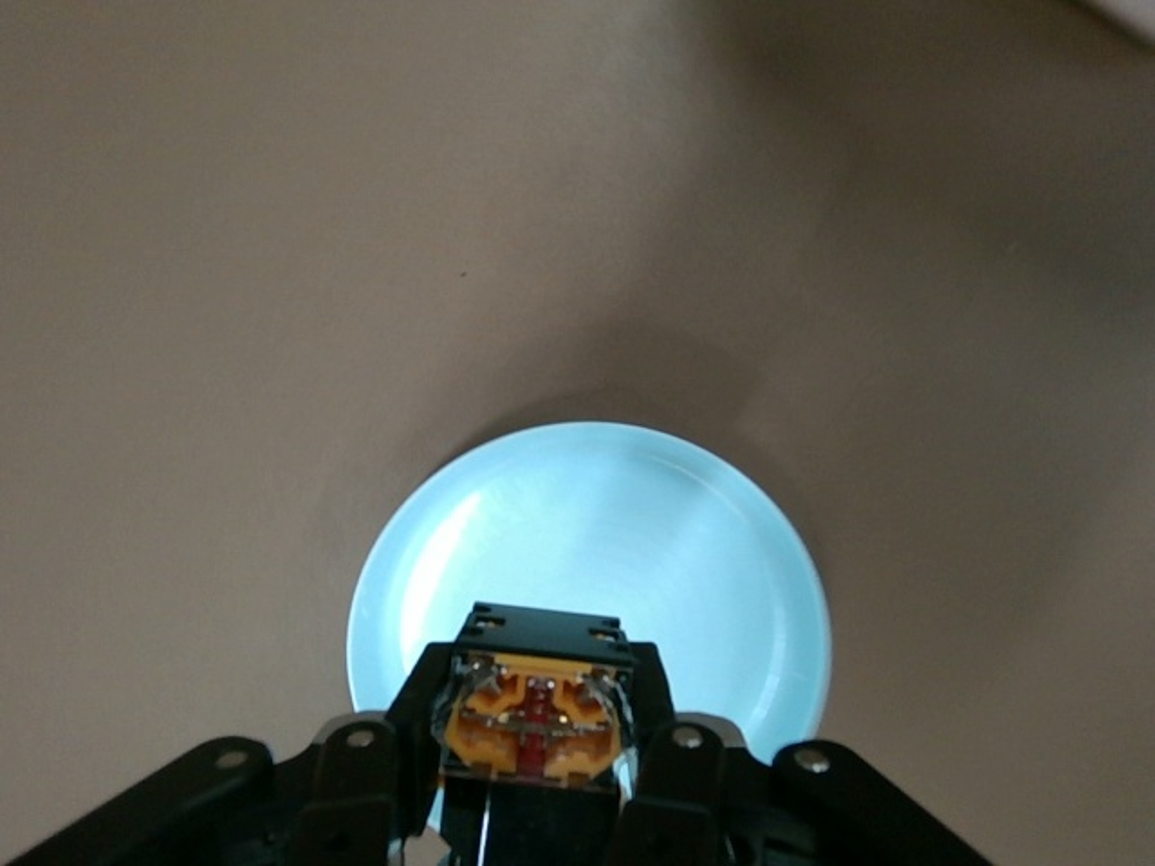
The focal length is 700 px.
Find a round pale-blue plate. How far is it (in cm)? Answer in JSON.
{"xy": [596, 540], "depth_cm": 27.1}
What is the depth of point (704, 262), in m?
0.267
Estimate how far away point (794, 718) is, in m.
0.277
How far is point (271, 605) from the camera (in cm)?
27.7
